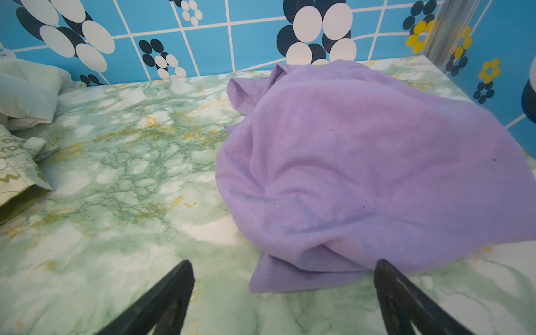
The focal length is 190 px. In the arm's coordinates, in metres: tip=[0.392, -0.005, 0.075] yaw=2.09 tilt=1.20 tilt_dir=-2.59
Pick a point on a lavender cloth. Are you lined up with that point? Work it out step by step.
Lavender cloth: pixel (363, 170)
Where the gripper would land, going straight down: (283, 291)
Gap right in the picture ~ 0.068 m
Gap up in the picture ~ 0.071 m
Picture right, in the arm's axes = (cos(yaw), sin(yaw)) = (cos(2.09), sin(2.09)) = (-0.496, 0.868)
Picture up, in the arm's axes = (-sin(yaw), cos(yaw)) = (-0.868, -0.496)
Move = gap right * picture right + gap up * picture up = 0.068 * (-0.496, 0.868) + 0.071 * (-0.868, -0.496) = (-0.095, 0.024) m
New position = tip + move = (0.392, -0.005) + (-0.095, 0.024) = (0.297, 0.019) m
Distance to move = sqrt((-0.095)**2 + 0.024**2) = 0.098 m
Lined up (within 0.02 m)? 0.098 >= 0.02, so no
